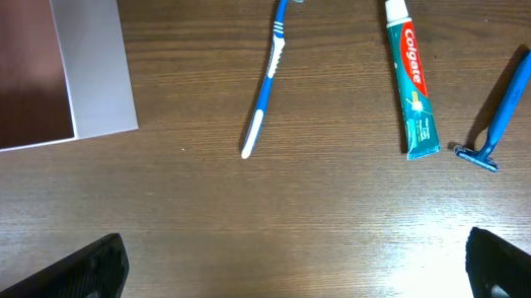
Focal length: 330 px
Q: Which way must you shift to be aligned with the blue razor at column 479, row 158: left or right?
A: Right.
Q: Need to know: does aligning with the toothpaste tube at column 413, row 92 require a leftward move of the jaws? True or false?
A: False.
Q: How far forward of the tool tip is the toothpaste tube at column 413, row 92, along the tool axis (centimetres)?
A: 21.1 centimetres.
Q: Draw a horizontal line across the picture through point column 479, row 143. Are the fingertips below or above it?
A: Below.
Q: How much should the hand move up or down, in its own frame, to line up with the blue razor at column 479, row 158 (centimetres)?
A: 7.7 centimetres down.
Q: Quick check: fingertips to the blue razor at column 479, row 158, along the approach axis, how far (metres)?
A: 0.195 metres.
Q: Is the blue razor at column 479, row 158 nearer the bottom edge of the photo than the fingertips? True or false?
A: False.
